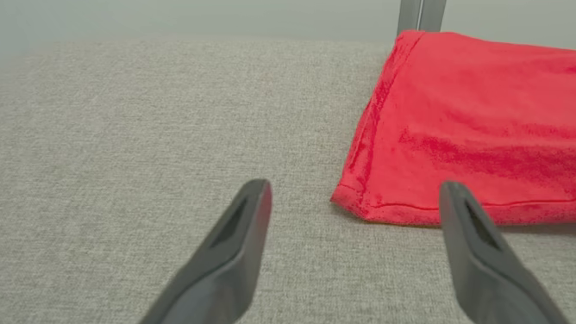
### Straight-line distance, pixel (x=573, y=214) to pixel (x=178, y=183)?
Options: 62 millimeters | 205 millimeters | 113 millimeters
205 millimeters

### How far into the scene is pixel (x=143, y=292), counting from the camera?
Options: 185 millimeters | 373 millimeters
185 millimeters

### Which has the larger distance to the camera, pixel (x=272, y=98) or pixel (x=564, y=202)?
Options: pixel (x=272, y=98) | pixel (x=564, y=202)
pixel (x=272, y=98)

